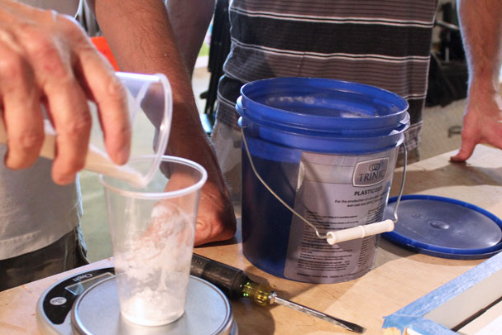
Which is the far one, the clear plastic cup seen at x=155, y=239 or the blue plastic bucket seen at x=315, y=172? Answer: The blue plastic bucket.
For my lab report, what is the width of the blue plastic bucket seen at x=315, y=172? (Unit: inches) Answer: Roughly 8.5 in.
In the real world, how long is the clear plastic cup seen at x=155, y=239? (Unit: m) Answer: Roughly 0.152 m.
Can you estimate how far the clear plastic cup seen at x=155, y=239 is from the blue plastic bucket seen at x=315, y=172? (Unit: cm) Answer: Roughly 20.5 cm.
